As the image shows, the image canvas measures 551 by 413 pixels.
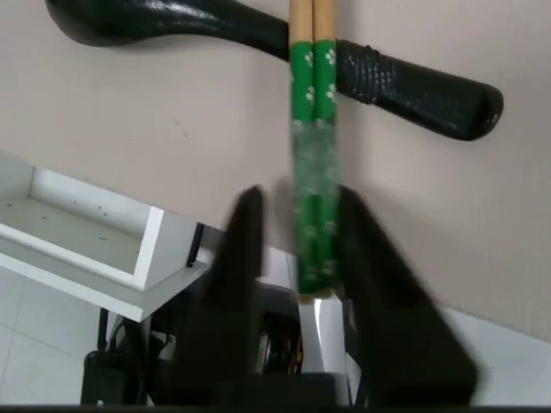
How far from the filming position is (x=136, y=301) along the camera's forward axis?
0.44 meters

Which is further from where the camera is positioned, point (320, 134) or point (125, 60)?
point (125, 60)

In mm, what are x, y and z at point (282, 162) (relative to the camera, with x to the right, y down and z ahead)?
(3, -17, 142)

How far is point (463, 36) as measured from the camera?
128 millimetres

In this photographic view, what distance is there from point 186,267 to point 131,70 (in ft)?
1.57

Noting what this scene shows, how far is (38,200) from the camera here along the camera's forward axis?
0.63 metres

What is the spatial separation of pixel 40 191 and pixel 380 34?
0.66 metres

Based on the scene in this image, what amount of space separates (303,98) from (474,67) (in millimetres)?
65

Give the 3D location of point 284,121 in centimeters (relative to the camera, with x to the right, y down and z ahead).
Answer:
(0.3, -3.2, 14.0)

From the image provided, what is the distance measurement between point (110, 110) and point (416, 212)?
0.413 feet

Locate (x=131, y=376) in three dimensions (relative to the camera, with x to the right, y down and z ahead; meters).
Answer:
(-0.291, 0.344, 0.745)

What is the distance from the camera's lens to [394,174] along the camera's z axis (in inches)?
5.35

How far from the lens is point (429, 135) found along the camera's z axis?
0.436ft

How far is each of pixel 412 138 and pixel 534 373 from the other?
859mm

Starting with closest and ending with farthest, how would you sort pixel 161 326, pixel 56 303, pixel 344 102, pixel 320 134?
pixel 320 134, pixel 344 102, pixel 161 326, pixel 56 303

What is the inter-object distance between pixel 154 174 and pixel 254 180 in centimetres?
4.1

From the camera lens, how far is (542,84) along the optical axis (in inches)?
4.95

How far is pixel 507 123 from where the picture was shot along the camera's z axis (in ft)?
0.42

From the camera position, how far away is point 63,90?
0.501ft

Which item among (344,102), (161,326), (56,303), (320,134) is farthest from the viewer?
(56,303)

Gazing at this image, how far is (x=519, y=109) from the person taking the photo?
12.8cm

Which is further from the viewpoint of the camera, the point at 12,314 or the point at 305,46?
the point at 12,314

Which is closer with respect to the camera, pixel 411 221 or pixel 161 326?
pixel 411 221
